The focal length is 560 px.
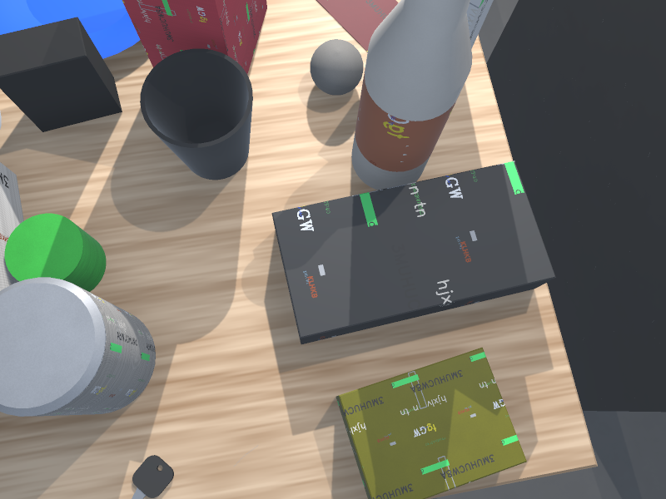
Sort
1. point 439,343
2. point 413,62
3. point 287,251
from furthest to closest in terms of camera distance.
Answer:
point 439,343
point 287,251
point 413,62

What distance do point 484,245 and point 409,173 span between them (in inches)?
2.99

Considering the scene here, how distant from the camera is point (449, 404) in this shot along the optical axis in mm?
361

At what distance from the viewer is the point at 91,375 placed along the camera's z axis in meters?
0.297

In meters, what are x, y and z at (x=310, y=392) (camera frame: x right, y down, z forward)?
(-0.016, 0.103, 0.403)

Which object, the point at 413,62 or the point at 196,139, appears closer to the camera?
the point at 413,62

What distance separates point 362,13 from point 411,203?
196 millimetres

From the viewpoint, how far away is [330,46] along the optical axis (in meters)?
0.433

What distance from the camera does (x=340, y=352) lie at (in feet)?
1.349

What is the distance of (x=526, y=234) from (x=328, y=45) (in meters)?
0.207

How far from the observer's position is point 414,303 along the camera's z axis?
382 mm

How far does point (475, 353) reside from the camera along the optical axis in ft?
1.215

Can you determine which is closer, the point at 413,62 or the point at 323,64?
the point at 413,62

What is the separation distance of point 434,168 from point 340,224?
0.355 ft

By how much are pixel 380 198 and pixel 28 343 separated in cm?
23.7

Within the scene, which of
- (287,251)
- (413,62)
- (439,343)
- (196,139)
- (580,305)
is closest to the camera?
(413,62)

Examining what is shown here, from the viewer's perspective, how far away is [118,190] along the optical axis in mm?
439

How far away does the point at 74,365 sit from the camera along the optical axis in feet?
0.969

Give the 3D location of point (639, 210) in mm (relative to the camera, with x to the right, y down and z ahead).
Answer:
(396, -50, 727)

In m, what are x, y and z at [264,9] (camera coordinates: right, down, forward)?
(-0.058, -0.204, 0.478)

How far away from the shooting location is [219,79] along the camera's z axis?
1.331ft

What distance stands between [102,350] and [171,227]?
14.9cm
